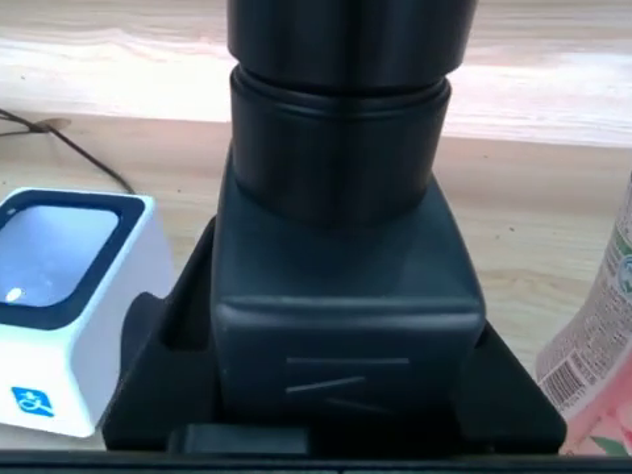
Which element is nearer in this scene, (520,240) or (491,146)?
(520,240)

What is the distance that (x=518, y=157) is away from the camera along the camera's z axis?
1.431 ft

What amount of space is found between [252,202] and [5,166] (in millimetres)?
464

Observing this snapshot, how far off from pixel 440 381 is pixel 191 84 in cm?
47.6

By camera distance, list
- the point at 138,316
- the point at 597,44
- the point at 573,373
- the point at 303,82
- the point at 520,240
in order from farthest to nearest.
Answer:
1. the point at 597,44
2. the point at 520,240
3. the point at 138,316
4. the point at 573,373
5. the point at 303,82

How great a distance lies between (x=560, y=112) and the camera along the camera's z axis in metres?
0.432

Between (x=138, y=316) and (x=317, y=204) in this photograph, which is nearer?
(x=317, y=204)

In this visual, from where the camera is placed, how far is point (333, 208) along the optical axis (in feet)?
0.226

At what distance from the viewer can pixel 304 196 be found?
6.8 cm

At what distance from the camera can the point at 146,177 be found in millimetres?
413

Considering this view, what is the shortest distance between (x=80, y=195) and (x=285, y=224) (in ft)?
0.696

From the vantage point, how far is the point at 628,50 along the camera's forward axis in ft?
1.292

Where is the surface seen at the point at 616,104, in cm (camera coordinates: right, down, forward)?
(27.6, -12.2, 42.1)

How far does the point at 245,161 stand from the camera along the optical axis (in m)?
0.071

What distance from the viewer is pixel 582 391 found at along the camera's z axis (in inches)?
6.21

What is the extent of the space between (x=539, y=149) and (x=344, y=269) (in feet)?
1.459

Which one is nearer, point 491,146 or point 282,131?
point 282,131

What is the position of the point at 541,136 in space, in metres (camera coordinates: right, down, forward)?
(0.222, -0.100, 0.446)

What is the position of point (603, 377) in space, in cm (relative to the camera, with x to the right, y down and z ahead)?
(9.4, 4.6, 15.0)

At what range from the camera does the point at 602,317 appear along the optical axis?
14.9 cm

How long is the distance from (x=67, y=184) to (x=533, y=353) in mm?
401

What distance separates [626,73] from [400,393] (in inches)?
18.03

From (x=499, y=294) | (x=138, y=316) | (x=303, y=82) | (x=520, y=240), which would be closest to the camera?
(x=303, y=82)
